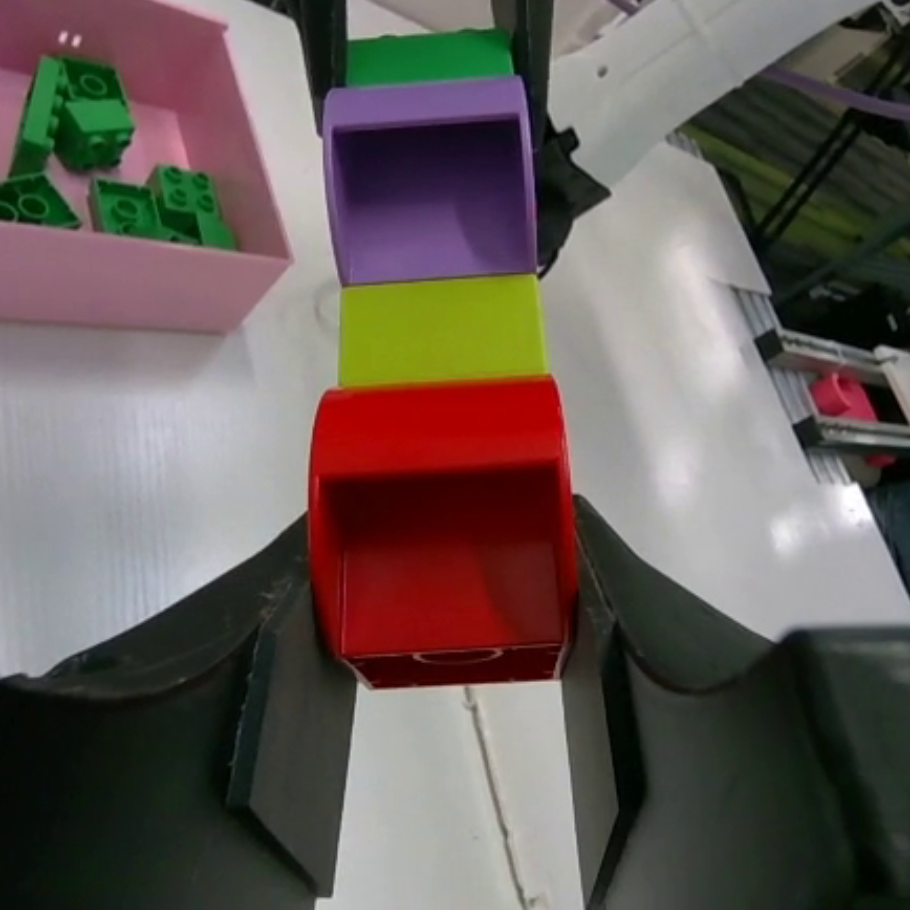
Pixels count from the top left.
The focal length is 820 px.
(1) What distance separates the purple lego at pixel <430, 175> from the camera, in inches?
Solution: Roughly 5.2 inches from the viewpoint.
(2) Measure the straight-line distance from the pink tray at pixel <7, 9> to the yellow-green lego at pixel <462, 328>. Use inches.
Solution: Just about 16.6 inches.
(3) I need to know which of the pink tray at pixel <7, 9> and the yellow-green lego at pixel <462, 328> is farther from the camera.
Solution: My answer is the pink tray.
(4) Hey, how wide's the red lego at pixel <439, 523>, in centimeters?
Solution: That'd be about 3.5 centimeters.
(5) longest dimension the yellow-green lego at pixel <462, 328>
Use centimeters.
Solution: around 3.1 centimeters
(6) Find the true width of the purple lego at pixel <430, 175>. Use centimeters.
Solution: Approximately 3.2 centimeters.
